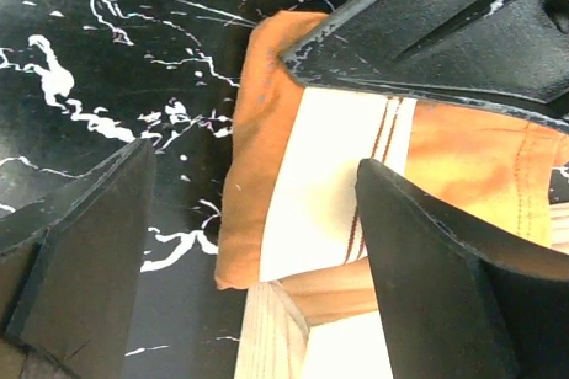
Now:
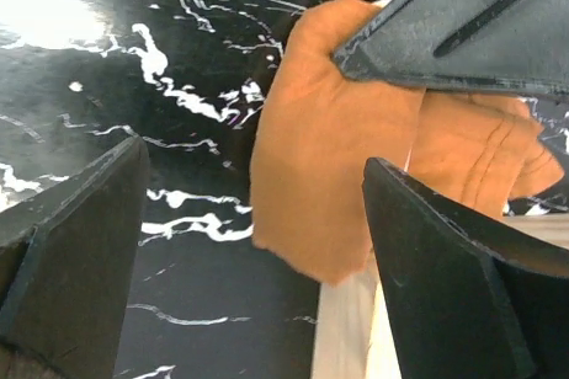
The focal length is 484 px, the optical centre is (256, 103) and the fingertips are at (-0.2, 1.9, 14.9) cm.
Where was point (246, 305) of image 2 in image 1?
[165, 333]
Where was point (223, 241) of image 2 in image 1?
[143, 273]
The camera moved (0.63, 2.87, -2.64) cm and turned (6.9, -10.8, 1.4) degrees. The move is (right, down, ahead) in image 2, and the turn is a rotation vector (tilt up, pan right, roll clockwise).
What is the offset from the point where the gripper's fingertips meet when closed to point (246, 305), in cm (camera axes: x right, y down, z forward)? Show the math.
In image 1: (165, 333)
Lens distortion: small
Without the rotation = (165, 333) rotated by (-6.9, 10.8, -1.4) degrees = (261, 406)
Shift in y = 406 − 305 = 101 px
Pixels from centre = 406 − 103 = 303 px
Depth = (focal length × move down − pixels from centre × move ahead) ÷ shift = (484 × 2.87 − 303 × (-2.64)) ÷ 101 = (1389.08 − (-799.92)) ÷ 101 = 2189 ÷ 101 = 21.7 cm
Right of the camera = (x − centre x) × depth ÷ focal length = (246 − 256) × 21.7 ÷ 484 = -0.4 cm
Down from the camera = (y − centre y) × depth ÷ focal length = (305 − 103) × 21.7 ÷ 484 = 9.1 cm
Offset = (right, down, depth) − fingertips = (-0.4, 9.1, 21.7) − (-0.2, 1.9, 14.9) = (-0.2, 7.2, 6.8) cm
Is that point where the fingertips would close? no
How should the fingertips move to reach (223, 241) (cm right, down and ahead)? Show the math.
In image 1: (143, 273)
Lens distortion: small
Without the rotation = (143, 273) rotated by (-6.9, 10.8, -1.4) degrees = (238, 338)
Shift in y = 338 − 241 = 97 px
Pixels from centre = 338 − 103 = 235 px
Depth = (focal length × move down − pixels from centre × move ahead) ÷ shift = (484 × 2.87 − 235 × (-2.64)) ÷ 97 = (1389.08 − (-620.4)) ÷ 97 = 2009.48 ÷ 97 = 20.7 cm
Right of the camera = (x − centre x) × depth ÷ focal length = (223 − 256) × 20.7 ÷ 484 = -1.4 cm
Down from the camera = (y − centre y) × depth ÷ focal length = (241 − 103) × 20.7 ÷ 484 = 5.9 cm
Offset = (right, down, depth) − fingertips = (-1.4, 5.9, 20.7) − (-0.2, 1.9, 14.9) = (-1.2, 4.0, 5.8) cm
Is that point where the fingertips would close? no
